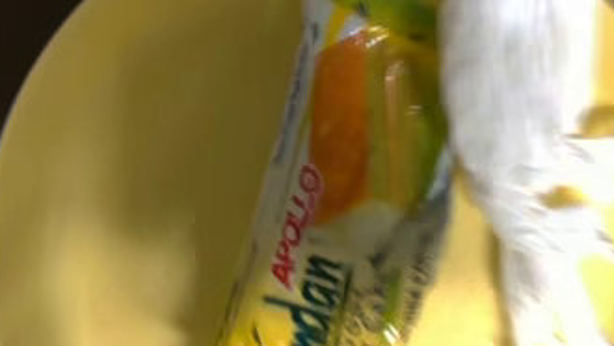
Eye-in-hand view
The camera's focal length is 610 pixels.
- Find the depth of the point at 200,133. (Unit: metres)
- The camera is 0.167 m from the point at 200,133.
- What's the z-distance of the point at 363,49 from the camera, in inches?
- The camera is 6.3 in from the point at 363,49.
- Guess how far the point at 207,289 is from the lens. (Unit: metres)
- The depth is 0.167 m.
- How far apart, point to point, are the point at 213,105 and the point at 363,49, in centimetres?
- The distance is about 4.3 cm.
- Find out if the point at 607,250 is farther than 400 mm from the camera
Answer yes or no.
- No.
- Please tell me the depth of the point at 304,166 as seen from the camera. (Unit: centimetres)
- Its depth is about 15.6 cm.
